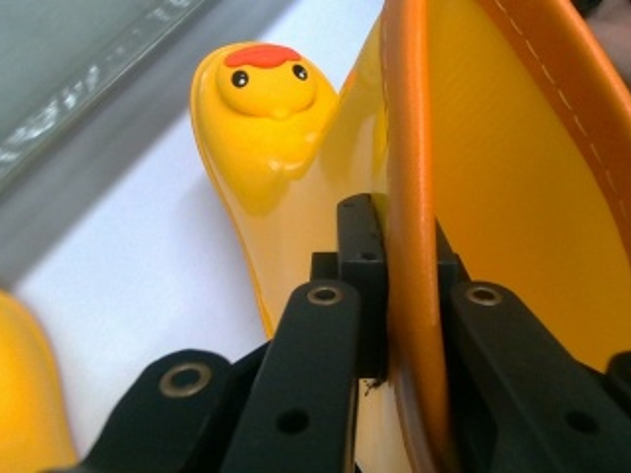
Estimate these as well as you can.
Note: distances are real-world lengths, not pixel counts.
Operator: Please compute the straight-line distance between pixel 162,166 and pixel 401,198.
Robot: approximately 25.5 centimeters
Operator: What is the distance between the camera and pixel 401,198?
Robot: approximately 8.1 centimeters
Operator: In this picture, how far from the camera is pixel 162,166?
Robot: approximately 30.2 centimeters
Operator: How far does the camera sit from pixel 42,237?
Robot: approximately 27.8 centimeters
